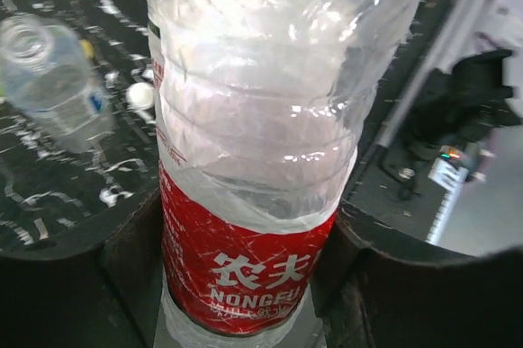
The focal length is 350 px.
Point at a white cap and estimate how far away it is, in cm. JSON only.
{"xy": [140, 92], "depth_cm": 42.6}
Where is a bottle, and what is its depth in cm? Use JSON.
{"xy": [46, 75], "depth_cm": 24.8}
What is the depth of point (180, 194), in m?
0.084
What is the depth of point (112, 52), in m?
0.441
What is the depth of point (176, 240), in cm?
9.4
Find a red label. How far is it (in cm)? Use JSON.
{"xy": [238, 280], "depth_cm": 8.9}
